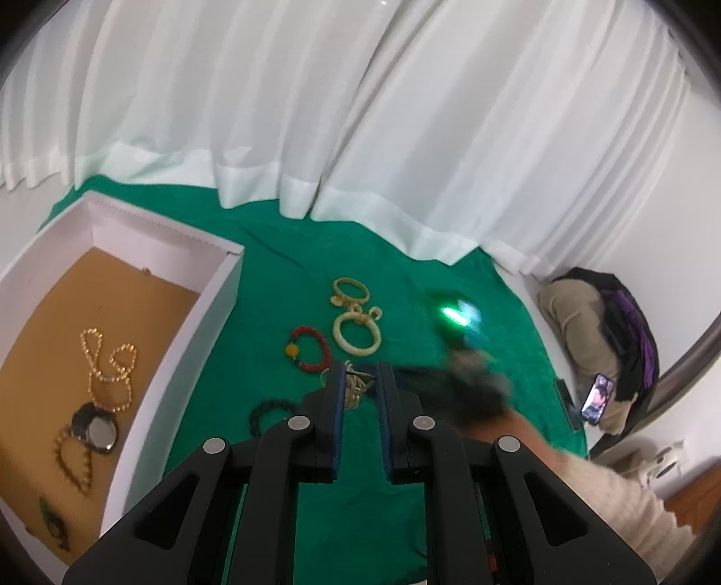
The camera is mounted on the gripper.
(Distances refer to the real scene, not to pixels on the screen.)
range the spot at (371, 242) to the spot at (309, 288): 22.8 cm.
camera-to-green cloth at (451, 279) distance: 69.1 cm.
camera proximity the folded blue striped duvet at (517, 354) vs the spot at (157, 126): Not in frame.
white box in frame: True.
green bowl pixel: Not in view.
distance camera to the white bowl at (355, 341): Not in frame.
viewer distance to the spot at (129, 262): 33.1 cm.
